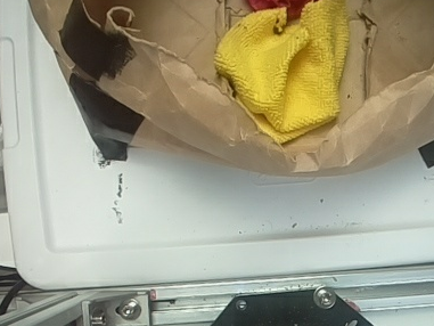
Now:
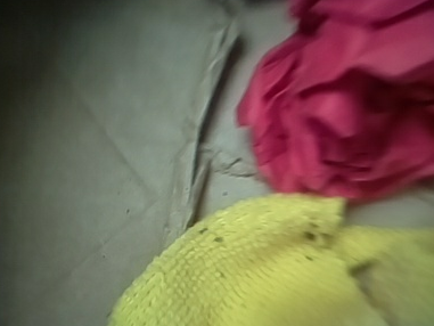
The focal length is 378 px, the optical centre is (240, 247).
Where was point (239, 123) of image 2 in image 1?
out of view
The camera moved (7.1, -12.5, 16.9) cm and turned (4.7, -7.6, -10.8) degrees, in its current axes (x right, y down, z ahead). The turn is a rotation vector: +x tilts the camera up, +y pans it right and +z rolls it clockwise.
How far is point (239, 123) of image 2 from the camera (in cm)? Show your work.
Match in image 1: out of view, so can't triangulate
Depth by eye: about 11.0 cm
